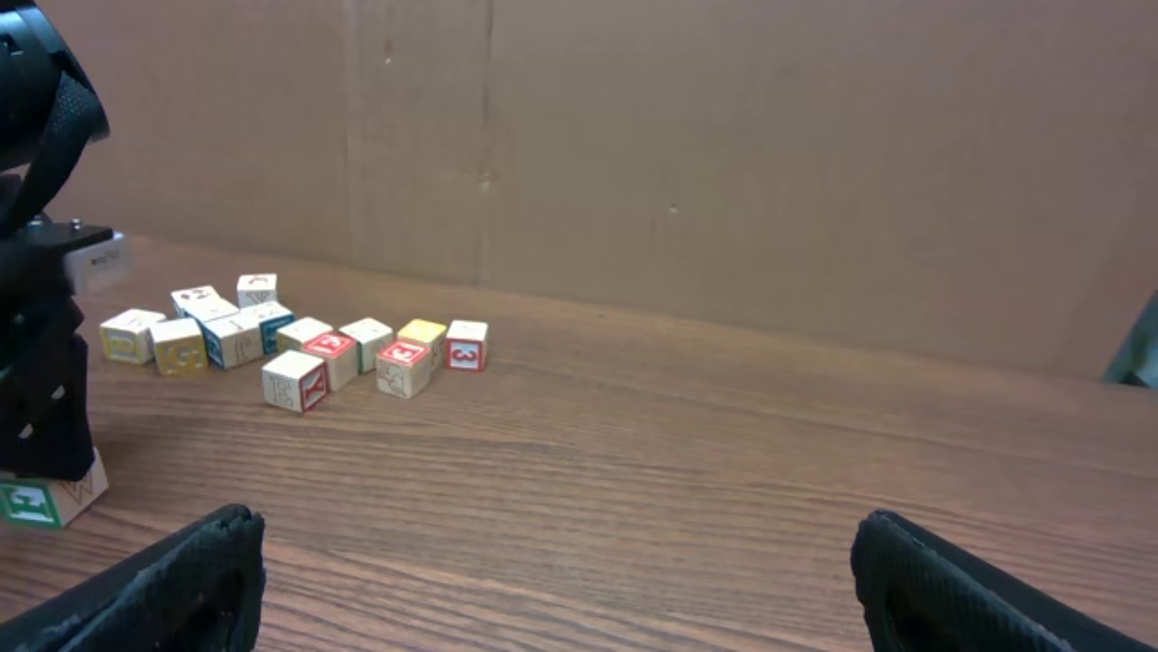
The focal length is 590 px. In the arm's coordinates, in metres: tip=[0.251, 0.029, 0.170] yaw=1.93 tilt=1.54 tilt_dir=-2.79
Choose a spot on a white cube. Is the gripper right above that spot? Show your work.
White cube: pixel (371, 334)
Where the gripper would land: below the picture
Offset right in the picture ≈ -0.142 m
Offset up in the picture ≈ 0.336 m
Picture right, in the arm's axes = (cos(yaw), sin(yaw)) = (cos(1.93), sin(1.93)) = (-0.352, 0.936)
Picture up, in the arm's axes = (-sin(yaw), cos(yaw)) = (-0.936, -0.352)
Move = offset right × picture right + offset up × picture up = -0.142 × (-0.352, 0.936) + 0.336 × (-0.936, -0.352) = (-0.265, -0.251) m
Goal = tip + move = (0.251, 0.029) + (-0.265, -0.251) = (-0.014, -0.222) m
Length of the move = √((-0.265)² + (-0.251)²) = 0.365 m
Lined up (within 0.02 m)? 0.365 ≥ 0.02, so no
